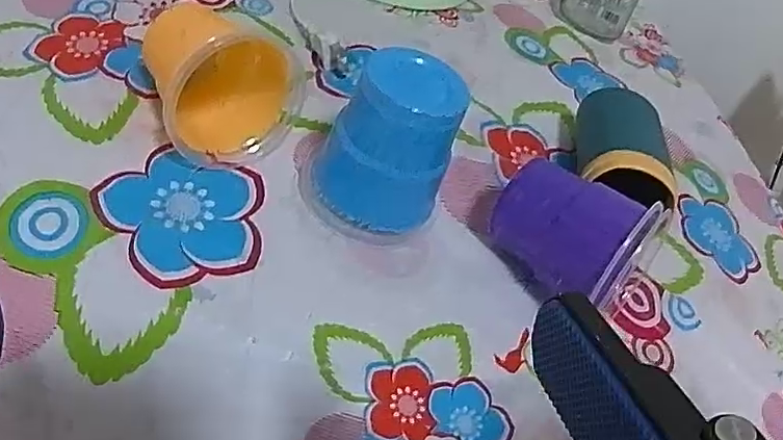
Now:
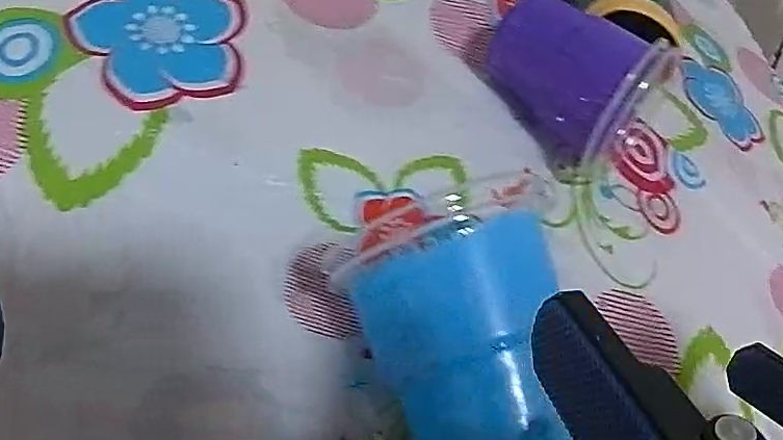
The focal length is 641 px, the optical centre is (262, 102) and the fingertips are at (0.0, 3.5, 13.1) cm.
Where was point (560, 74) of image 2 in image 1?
[559, 244]
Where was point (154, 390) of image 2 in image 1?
out of view
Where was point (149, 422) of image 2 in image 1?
out of view
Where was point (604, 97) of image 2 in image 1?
[601, 264]
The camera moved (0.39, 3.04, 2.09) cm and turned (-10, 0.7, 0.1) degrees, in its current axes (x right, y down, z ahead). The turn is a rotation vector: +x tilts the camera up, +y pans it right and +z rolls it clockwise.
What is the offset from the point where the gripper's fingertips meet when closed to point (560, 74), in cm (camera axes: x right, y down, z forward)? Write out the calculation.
Match in image 1: (559, 244)
Lens distortion: too large to triangulate
Estimated depth: about 26.3 cm
Right of the camera: about 13.3 cm
Down from the camera: about -1.3 cm
Offset = (right, down, depth) - fingertips = (13.3, -1.3, 26.3) - (0.0, 3.5, 13.1) = (13.3, -4.8, 13.2) cm
Is that point where the fingertips would close? no
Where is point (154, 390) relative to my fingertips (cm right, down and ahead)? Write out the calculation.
Match in image 1: out of view, so can't triangulate
Estimated depth: about 18.4 cm
Right of the camera: about -3.4 cm
Down from the camera: about 9.0 cm
Offset = (right, down, depth) - fingertips = (-3.4, 9.0, 18.4) - (0.0, 3.5, 13.1) = (-3.4, 5.5, 5.3) cm
Is that point where the fingertips would close? no
